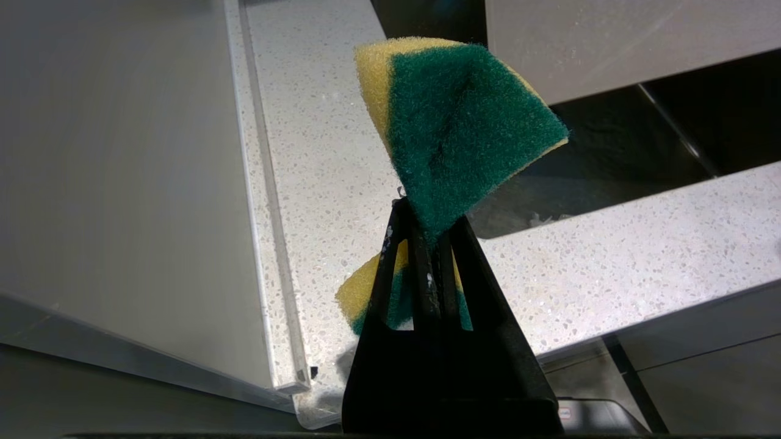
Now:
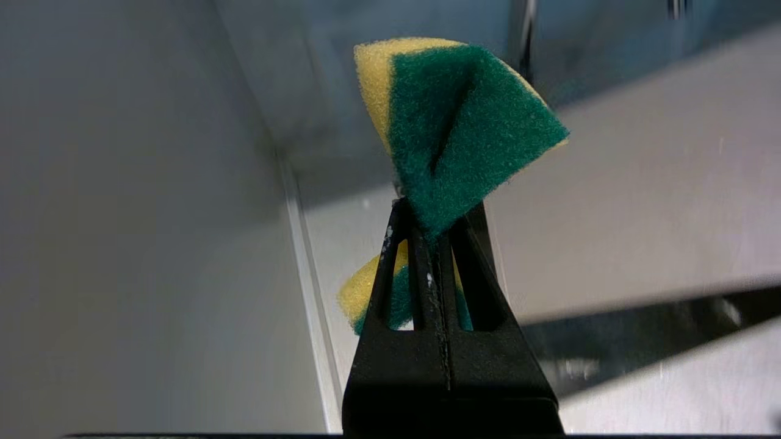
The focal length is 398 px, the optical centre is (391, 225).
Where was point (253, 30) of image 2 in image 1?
out of view
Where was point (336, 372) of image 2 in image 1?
[264, 136]
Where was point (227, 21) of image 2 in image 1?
out of view
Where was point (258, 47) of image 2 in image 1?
out of view
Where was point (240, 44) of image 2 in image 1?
out of view
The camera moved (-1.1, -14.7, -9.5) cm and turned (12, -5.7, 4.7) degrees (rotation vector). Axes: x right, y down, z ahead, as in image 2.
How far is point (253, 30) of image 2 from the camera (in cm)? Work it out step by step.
Same point in image 1: out of view, so can't triangulate
Estimated depth ~ 47.1 cm
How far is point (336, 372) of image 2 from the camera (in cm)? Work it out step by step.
Same point in image 1: (264, 136)
Lens distortion: small
With the camera's turn undone = (264, 136) rotated by (-12, 5.7, -4.7) degrees = (306, 231)
Disparity in y = 231 - 372 = -141 px
Pixels from centre = 231 - 225 = 6 px
Depth = (focal length * move down - pixels from centre * move ahead) / disparity = (398 * (-14.7) - 6 * (-9.5)) / (-141) = (-5850.6 - (-57)) / (-141) = -5793.6 / (-141) = 41.1 cm
